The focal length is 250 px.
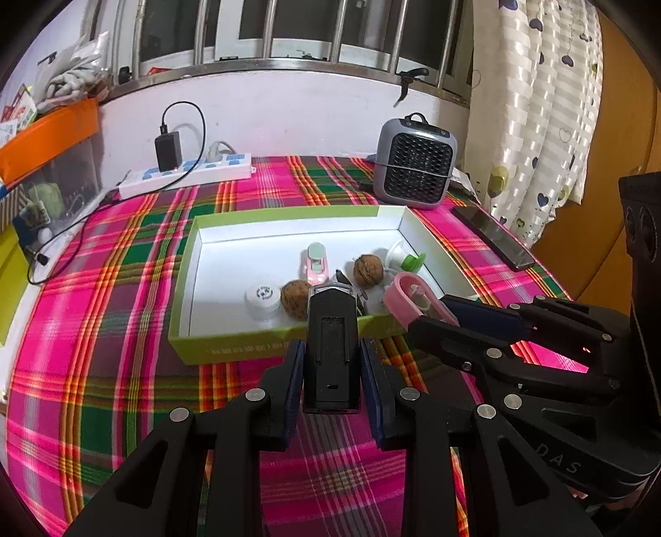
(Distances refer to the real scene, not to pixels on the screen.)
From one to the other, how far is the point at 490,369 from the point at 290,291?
0.139 m

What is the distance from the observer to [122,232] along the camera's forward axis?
0.825 ft

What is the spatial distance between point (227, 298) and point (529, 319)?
21.6 cm

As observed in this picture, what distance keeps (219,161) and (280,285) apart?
30.1 cm

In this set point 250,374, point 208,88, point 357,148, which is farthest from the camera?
point 357,148

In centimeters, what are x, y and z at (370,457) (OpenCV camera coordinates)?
(2.4, 10.8, 12.7)

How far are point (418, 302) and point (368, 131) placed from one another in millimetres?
496

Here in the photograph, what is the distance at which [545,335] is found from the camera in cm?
9.9

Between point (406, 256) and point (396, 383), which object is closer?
point (396, 383)

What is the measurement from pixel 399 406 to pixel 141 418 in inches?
6.48

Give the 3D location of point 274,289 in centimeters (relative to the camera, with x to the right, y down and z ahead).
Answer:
(-4.3, 0.7, 19.0)

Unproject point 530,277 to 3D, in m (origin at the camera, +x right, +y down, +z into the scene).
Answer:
(0.289, -0.004, 0.285)

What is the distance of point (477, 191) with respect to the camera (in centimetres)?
47.0

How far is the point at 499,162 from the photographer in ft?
1.249

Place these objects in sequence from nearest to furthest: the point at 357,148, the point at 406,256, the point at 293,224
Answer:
the point at 406,256 → the point at 293,224 → the point at 357,148

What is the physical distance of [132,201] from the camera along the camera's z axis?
0.315m

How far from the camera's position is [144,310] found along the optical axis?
0.179m

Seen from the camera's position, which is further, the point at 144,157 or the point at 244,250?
the point at 144,157

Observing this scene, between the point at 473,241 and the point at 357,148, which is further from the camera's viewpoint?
the point at 357,148

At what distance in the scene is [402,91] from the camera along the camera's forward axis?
0.436 m

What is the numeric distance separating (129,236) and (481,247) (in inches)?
18.86

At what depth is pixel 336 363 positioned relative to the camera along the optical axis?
0.108 metres

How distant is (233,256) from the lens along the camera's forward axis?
0.781 ft
